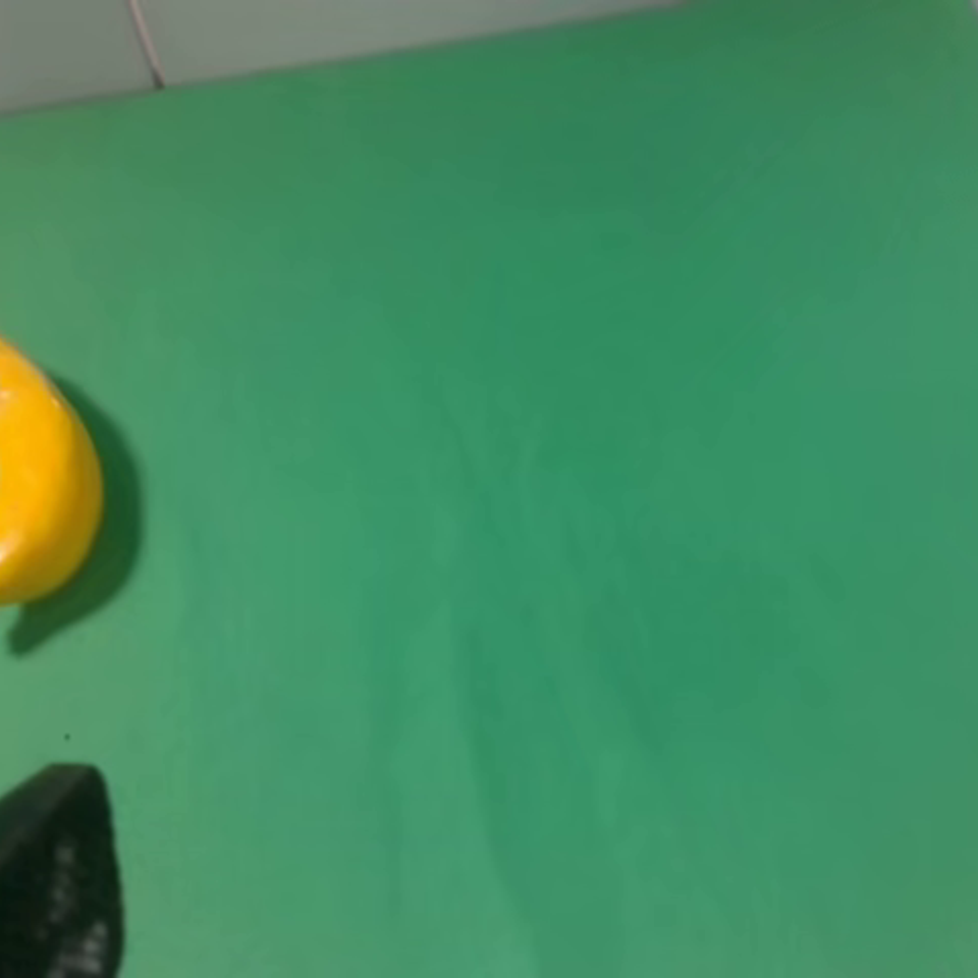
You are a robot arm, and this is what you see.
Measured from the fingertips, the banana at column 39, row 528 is 34.9 centimeters away.
